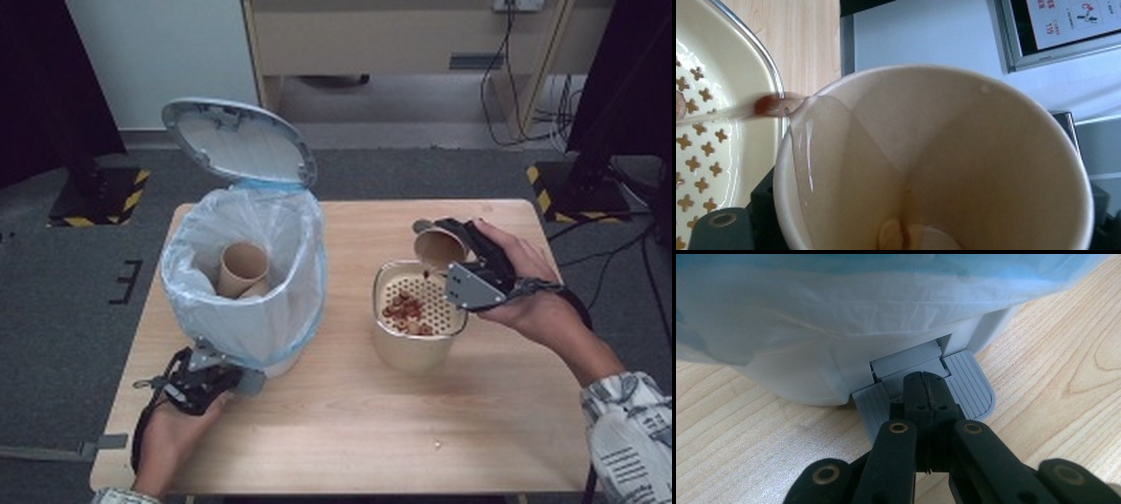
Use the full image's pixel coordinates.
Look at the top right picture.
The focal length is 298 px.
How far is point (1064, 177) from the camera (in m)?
0.074
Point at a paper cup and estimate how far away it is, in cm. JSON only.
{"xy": [939, 189], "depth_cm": 13.0}
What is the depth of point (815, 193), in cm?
8.6
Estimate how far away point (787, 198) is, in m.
0.067
